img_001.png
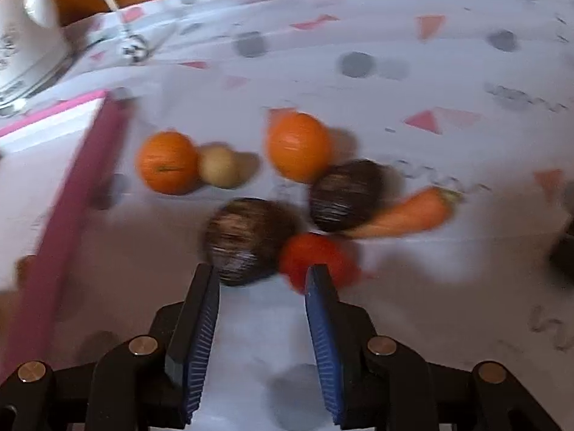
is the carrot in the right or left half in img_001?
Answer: Right.
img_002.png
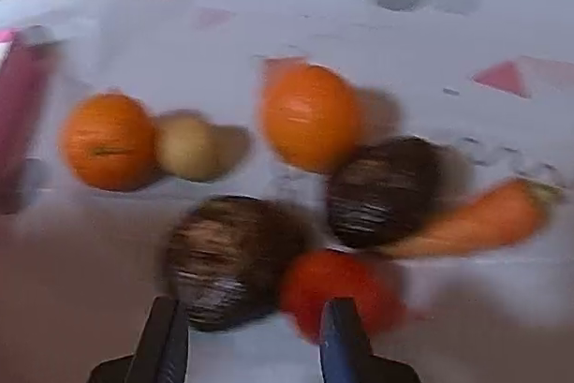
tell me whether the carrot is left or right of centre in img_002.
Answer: Right.
